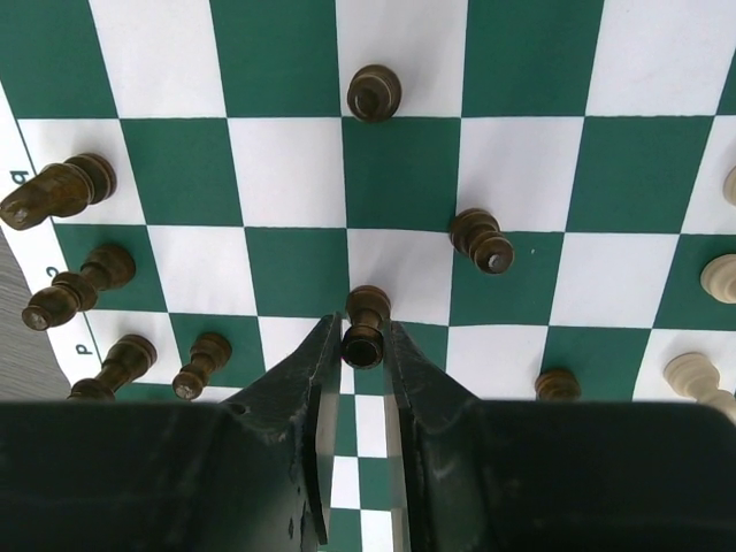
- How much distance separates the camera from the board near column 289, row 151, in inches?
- 6 inches
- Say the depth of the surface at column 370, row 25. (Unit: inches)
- 5 inches
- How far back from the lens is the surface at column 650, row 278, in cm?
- 15 centimeters
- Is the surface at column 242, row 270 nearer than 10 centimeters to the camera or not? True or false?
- false
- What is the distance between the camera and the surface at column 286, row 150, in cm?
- 15 centimeters
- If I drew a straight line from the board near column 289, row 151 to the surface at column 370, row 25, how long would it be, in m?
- 0.04 meters
